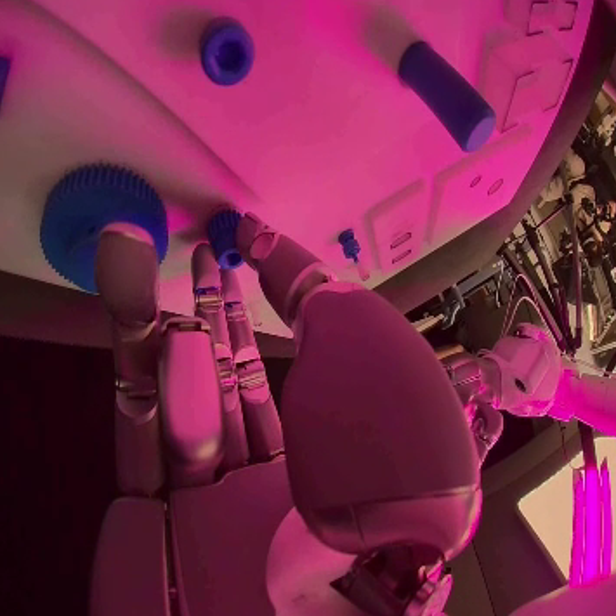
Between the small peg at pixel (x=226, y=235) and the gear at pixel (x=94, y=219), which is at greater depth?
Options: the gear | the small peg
the small peg
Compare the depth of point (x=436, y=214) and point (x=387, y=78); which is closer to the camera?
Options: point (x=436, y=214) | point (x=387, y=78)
point (x=387, y=78)
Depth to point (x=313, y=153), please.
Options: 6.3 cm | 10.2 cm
10.2 cm
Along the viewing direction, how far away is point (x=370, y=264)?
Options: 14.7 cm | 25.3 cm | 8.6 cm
25.3 cm
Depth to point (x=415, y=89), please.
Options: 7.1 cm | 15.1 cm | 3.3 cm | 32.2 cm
7.1 cm
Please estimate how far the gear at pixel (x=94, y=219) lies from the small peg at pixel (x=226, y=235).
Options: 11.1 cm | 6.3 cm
6.3 cm
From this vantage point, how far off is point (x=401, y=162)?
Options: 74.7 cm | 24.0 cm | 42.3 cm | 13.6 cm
13.6 cm
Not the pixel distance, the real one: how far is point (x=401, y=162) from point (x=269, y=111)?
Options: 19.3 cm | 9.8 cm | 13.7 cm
9.8 cm
